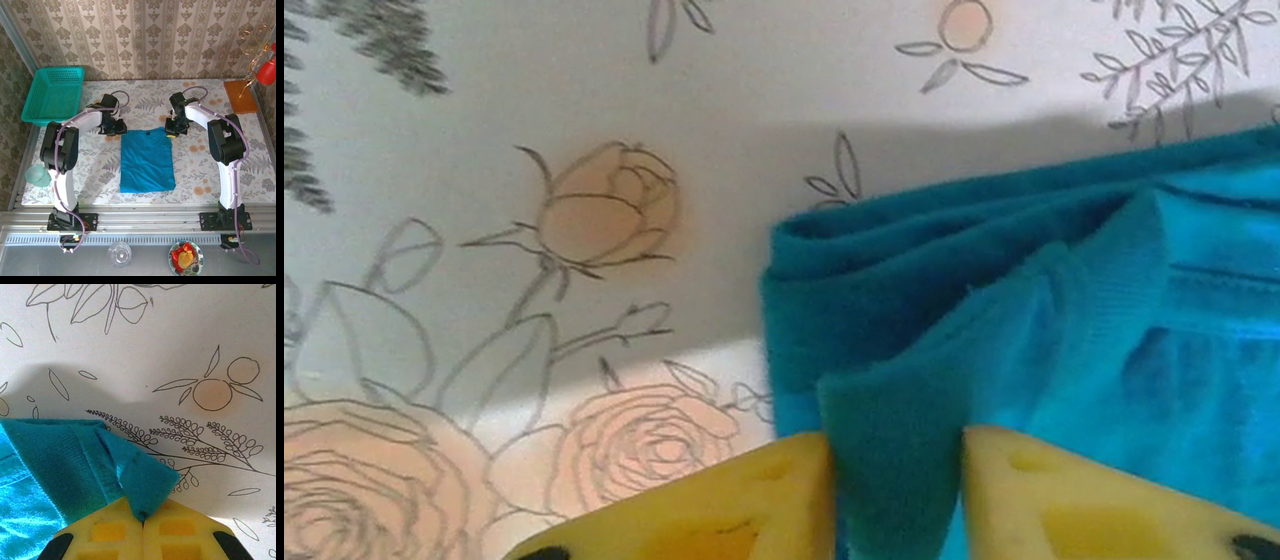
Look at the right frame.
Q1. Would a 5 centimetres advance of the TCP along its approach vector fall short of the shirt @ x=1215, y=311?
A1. no

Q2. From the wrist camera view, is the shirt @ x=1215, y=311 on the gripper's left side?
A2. no

